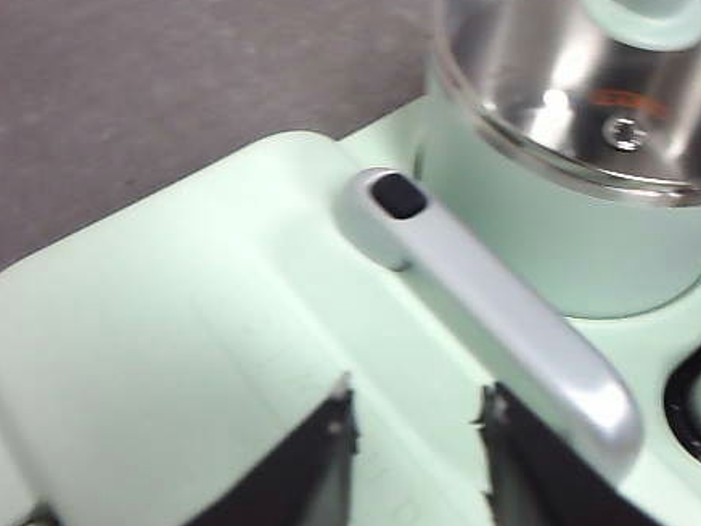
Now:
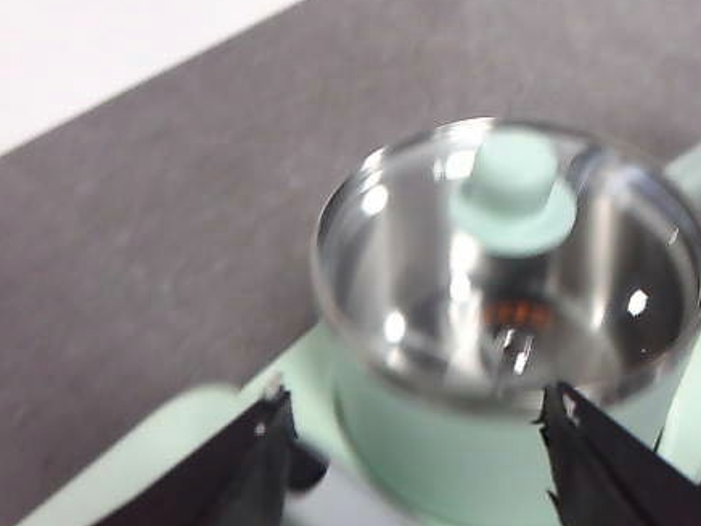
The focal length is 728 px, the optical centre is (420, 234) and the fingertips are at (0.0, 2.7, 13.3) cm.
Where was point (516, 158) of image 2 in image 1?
out of view
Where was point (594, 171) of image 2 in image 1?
out of view
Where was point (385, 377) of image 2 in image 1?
[493, 135]
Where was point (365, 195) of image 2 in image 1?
out of view
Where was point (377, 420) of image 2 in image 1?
[467, 184]
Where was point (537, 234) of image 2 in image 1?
[666, 33]
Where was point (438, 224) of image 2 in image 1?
[555, 20]
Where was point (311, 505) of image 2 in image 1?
[410, 233]
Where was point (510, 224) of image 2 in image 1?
[642, 18]
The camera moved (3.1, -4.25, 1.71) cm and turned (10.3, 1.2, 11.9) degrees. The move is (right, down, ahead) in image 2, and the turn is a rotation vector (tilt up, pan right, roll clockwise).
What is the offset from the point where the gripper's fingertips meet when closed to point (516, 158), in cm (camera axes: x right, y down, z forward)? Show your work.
In image 1: out of view, so can't triangulate
Estimated depth ≈ 26.5 cm
Right of the camera = (x − centre x) × depth ÷ focal length = (516 − 420) × 26.5 ÷ 728 = 3.5 cm
Down from the camera = (y − centre y) × depth ÷ focal length = (158 − 234) × 26.5 ÷ 728 = -2.8 cm
From the fingertips = (right, down, depth) − fingertips = (3.5, -2.8, 26.5) − (0.0, 2.7, 13.3) = (3.5, -5.5, 13.2) cm
Would the fingertips close on that exact spot? no
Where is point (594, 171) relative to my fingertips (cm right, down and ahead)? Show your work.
In image 1: out of view, so can't triangulate
Estimated depth ≈ 33.4 cm
Right of the camera = (x − centre x) × depth ÷ focal length = (594 − 420) × 33.4 ÷ 728 = 8.0 cm
Down from the camera = (y − centre y) × depth ÷ focal length = (171 − 234) × 33.4 ÷ 728 = -2.9 cm
From the fingertips = (right, down, depth) − fingertips = (8.0, -2.9, 33.4) − (0.0, 2.7, 13.3) = (8.0, -5.6, 20.1) cm
Would the fingertips close on that exact spot? no
